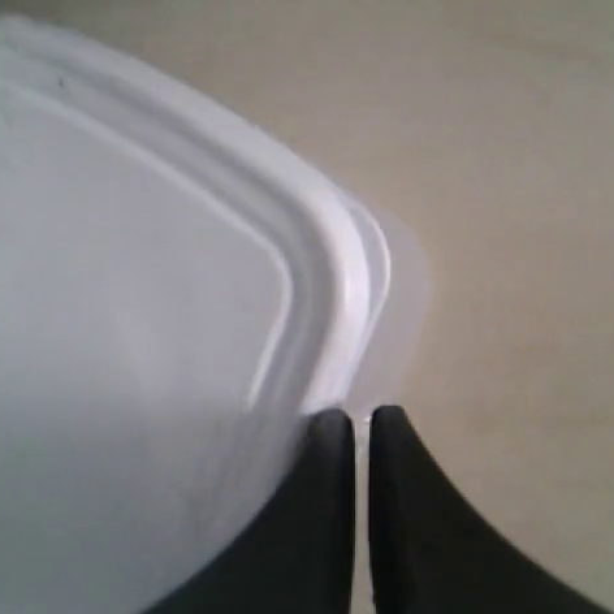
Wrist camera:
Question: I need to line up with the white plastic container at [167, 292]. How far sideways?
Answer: Estimate: 5.9 centimetres to the left.

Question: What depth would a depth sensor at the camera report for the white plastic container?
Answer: About 19.7 centimetres from the camera.

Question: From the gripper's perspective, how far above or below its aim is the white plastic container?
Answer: Moving 0.3 centimetres up aligns it.

